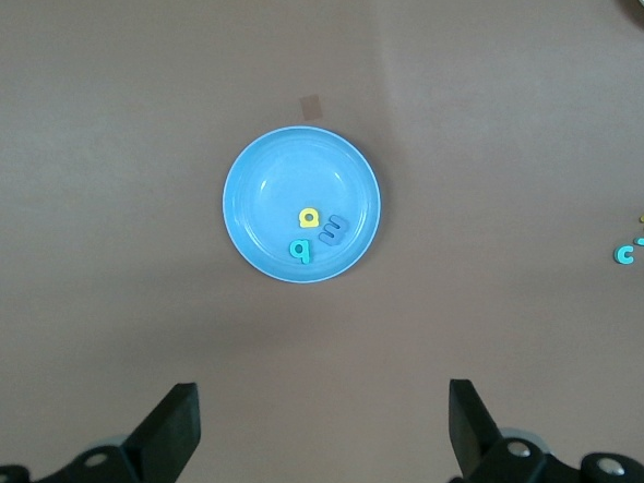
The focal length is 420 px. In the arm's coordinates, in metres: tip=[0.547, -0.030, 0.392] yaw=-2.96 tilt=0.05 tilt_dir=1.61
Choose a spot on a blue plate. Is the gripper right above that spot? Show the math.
Blue plate: pixel (273, 188)
Spot straight below the gripper: (347, 235)
Offset right in the image ~ -0.094 m
Offset up in the image ~ 0.063 m
Image right, in the arm's axes = (cos(yaw), sin(yaw)) = (cos(-2.96), sin(-2.96)) = (-0.984, -0.181)
Image up, in the arm's axes = (-sin(yaw), cos(yaw)) = (0.181, -0.984)
Move = offset right * image right + offset up * image up = -0.094 * (-0.984, -0.181) + 0.063 * (0.181, -0.984) = (0.104, -0.045) m
New position = tip + move = (0.547, -0.030) + (0.104, -0.045) = (0.651, -0.075) m
Distance to move = sqrt(0.104**2 + (-0.045)**2) = 0.113 m
Lined up (within 0.02 m)? 0.113 >= 0.02, so no
